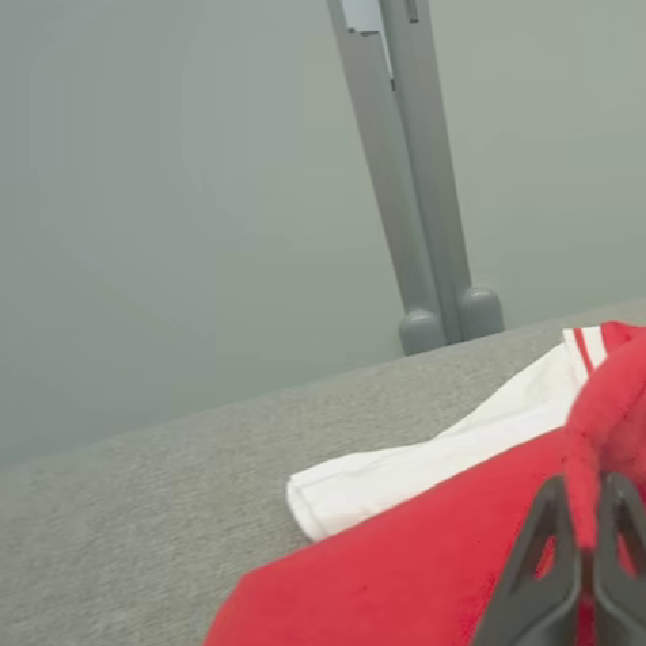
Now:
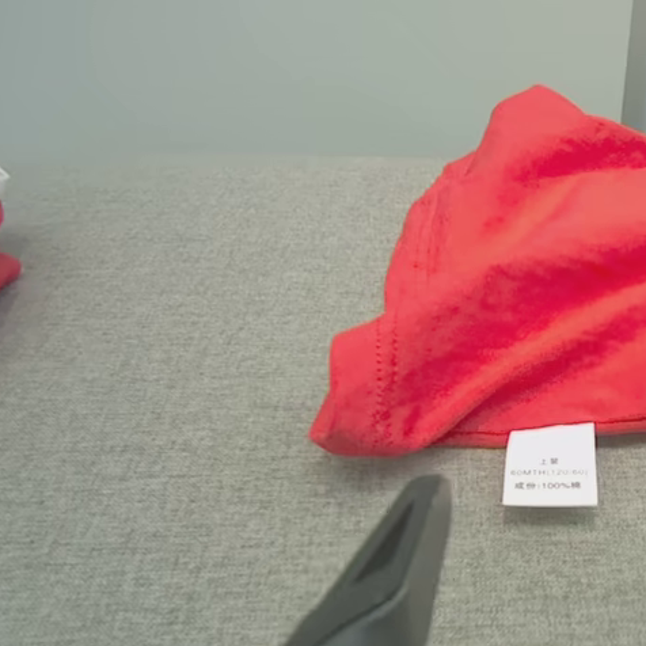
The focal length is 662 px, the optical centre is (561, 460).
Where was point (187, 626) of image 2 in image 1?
out of view
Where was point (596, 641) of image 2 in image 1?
out of view
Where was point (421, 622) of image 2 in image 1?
moved
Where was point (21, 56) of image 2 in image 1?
out of view
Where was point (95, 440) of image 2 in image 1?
out of view
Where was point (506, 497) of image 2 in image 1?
out of view
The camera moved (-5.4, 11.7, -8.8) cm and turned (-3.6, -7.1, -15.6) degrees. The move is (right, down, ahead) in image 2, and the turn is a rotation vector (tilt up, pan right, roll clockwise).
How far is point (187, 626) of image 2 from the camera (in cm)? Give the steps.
Same point in image 1: out of view, so can't triangulate
Depth ~ 15.8 cm
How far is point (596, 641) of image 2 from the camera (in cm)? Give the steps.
Same point in image 1: out of view, so can't triangulate
Depth ~ 16.2 cm
